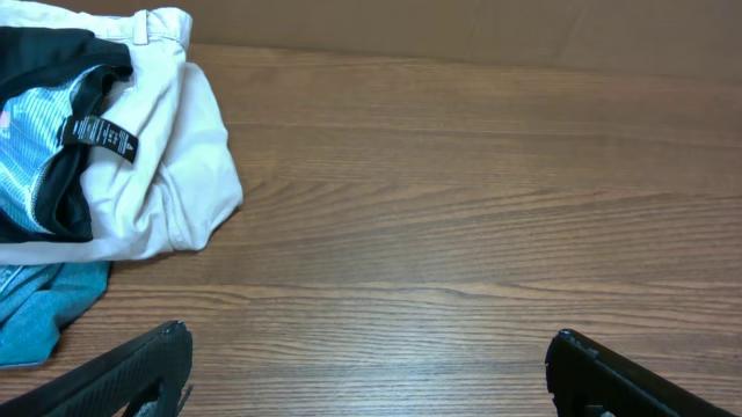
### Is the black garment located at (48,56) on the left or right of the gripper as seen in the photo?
Left

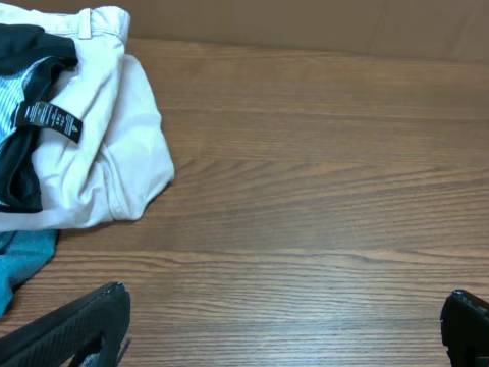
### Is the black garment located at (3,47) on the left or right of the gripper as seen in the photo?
Left

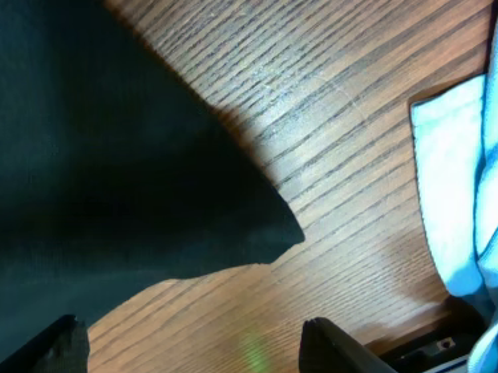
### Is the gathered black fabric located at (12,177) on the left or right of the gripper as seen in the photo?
Left

